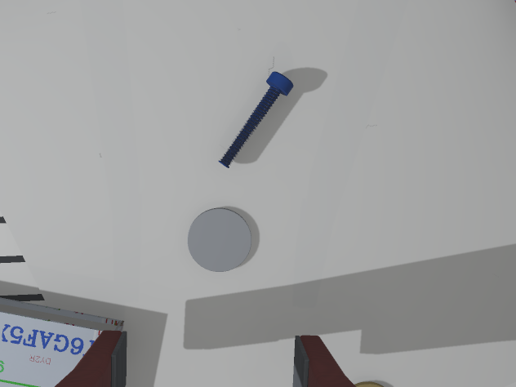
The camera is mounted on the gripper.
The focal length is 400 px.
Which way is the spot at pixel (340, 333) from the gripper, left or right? right
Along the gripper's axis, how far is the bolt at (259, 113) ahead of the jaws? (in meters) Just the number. 0.011
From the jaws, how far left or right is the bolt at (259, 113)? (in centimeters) right 1.8
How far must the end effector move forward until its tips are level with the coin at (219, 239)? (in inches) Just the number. 0.6
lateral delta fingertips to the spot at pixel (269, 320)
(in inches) right 0.9
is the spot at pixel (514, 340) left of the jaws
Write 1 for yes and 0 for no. 0
